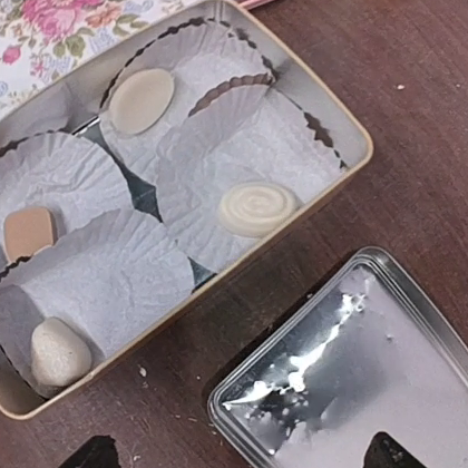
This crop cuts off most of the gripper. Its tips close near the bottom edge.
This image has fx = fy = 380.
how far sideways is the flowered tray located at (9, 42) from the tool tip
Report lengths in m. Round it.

left by 0.15

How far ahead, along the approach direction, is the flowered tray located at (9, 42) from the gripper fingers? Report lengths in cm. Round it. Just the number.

17

